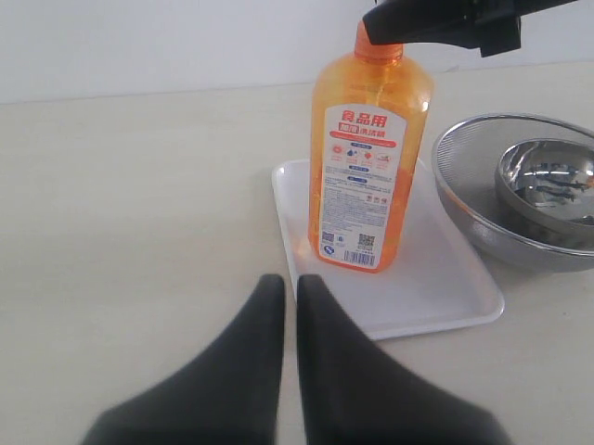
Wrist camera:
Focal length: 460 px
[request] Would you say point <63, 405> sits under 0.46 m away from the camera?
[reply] Yes
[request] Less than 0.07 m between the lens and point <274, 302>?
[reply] No
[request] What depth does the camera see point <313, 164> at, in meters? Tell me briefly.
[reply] Close to 0.389 m.
